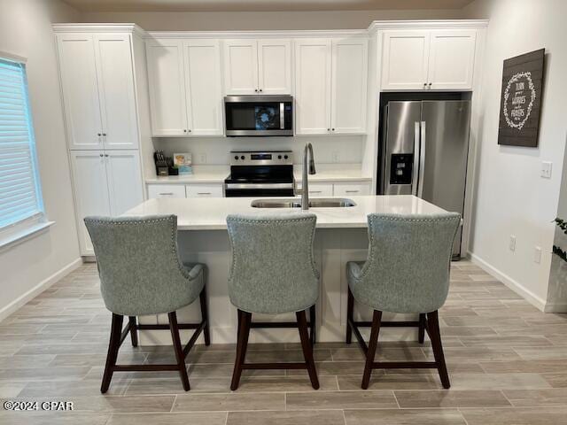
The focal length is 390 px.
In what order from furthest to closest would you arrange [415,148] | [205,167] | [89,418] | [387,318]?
1. [205,167]
2. [415,148]
3. [387,318]
4. [89,418]

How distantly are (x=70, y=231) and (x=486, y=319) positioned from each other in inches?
155

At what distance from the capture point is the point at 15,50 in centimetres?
328

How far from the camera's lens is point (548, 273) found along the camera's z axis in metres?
2.96

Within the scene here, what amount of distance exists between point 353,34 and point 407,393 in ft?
11.5

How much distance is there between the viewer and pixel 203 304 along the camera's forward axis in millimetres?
2457

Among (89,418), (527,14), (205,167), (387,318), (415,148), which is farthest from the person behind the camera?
(205,167)

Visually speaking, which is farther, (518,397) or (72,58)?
(72,58)

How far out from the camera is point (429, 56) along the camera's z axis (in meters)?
3.90

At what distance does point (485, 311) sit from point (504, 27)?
8.30 feet

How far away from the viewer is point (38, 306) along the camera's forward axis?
3.23m

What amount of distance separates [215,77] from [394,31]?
189 cm

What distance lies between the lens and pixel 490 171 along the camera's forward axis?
381 centimetres

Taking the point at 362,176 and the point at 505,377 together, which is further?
the point at 362,176

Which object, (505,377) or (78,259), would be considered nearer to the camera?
(505,377)

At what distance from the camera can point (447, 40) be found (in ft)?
12.7

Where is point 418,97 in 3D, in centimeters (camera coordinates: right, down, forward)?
(142, -121, 411)

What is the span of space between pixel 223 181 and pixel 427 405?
291 centimetres

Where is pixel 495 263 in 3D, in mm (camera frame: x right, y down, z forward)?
(2022, 485, 3725)

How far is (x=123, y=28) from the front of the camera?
12.5 feet

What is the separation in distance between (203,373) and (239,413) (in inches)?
16.7

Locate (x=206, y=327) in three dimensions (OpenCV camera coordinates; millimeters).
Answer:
(-499, 747, 2545)

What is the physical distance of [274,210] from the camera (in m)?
2.51
